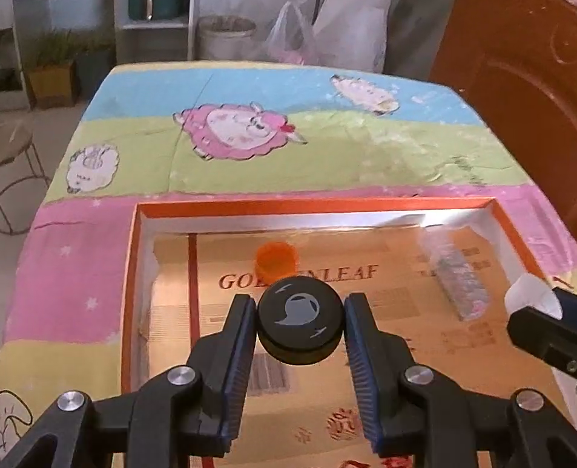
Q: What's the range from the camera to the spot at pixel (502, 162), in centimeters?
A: 41.4 centimeters
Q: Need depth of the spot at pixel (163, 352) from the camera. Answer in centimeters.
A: 20.2 centimeters
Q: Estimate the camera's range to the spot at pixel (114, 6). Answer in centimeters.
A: 122.2 centimeters
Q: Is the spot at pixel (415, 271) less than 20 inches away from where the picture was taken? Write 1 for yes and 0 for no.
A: 1
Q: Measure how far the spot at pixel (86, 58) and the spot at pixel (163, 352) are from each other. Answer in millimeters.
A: 1640 millimeters
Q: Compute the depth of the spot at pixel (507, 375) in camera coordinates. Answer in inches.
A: 8.6 inches
